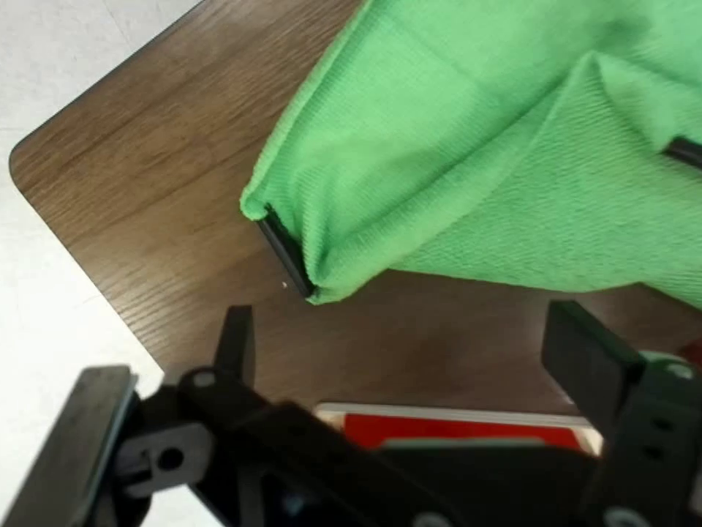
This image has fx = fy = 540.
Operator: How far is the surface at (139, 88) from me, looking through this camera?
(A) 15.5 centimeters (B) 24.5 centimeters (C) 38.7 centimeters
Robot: B
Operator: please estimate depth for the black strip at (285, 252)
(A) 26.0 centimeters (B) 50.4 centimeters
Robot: A
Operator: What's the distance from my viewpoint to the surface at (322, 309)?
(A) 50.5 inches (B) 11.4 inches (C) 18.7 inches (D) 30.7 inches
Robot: B
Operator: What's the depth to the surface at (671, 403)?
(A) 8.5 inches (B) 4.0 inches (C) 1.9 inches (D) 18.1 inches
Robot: B
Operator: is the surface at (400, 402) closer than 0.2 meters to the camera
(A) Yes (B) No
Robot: B
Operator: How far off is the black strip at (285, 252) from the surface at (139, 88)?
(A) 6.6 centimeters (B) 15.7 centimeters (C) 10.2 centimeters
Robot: C
